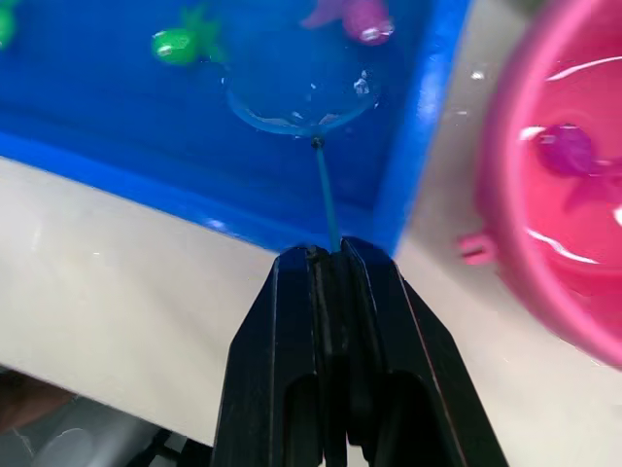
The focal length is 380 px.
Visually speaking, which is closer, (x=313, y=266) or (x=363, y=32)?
(x=313, y=266)

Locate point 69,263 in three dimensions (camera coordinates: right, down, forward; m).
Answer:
(-0.163, 0.022, 0.254)

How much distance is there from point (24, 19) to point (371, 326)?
25.9 centimetres

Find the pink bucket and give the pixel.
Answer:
[564, 224]

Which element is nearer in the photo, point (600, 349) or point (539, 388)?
point (600, 349)

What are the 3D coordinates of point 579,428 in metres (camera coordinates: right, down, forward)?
(0.127, 0.094, 0.178)

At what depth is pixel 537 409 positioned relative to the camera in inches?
7.17

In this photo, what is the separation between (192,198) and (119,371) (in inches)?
6.70

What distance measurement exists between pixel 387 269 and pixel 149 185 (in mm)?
115

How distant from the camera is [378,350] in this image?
0.060 meters

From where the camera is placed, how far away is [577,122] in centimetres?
15.2

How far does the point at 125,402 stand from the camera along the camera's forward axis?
25.4 centimetres

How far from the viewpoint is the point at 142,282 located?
0.779 ft

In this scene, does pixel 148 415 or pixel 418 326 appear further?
pixel 148 415

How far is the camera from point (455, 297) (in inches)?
7.15

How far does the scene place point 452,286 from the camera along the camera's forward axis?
0.181 meters

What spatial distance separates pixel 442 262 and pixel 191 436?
0.191 m

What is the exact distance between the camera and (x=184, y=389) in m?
0.238

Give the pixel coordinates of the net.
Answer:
(292, 92)
